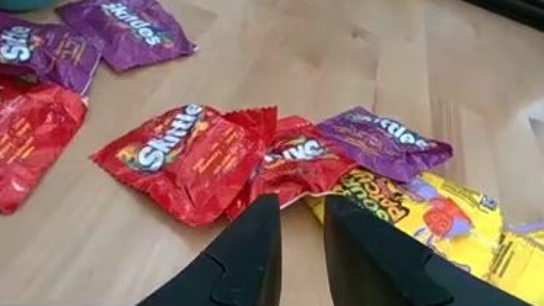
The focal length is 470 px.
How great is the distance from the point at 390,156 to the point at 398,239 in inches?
8.10

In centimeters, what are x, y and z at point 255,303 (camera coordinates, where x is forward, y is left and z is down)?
(6.3, 0.2, 2.0)

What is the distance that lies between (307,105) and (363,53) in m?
0.115

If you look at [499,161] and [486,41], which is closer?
[499,161]

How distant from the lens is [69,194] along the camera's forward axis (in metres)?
0.217

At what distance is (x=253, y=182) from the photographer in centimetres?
23.6

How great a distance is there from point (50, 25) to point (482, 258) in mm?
290

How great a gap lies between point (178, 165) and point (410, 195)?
0.127m

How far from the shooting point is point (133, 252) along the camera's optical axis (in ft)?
0.675

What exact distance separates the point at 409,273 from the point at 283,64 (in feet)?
0.986

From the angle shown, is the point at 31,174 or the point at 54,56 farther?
the point at 54,56

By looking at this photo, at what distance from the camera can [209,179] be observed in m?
0.231

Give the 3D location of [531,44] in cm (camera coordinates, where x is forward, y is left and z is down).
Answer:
(55.9, -30.7, -12.9)

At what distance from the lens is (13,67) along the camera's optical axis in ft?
0.799

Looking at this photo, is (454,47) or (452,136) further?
(454,47)

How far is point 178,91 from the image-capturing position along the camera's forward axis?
0.297 meters

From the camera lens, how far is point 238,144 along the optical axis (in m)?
0.247

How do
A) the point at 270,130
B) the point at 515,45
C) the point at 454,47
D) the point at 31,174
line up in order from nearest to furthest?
the point at 31,174
the point at 270,130
the point at 454,47
the point at 515,45

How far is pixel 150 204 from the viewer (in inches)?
8.93

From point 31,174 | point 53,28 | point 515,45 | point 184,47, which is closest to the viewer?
point 31,174

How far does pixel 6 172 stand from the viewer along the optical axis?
20.8 centimetres

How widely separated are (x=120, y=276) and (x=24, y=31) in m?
0.174

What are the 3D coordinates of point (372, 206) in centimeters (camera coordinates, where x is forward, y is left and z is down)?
(24.9, -5.2, 2.8)
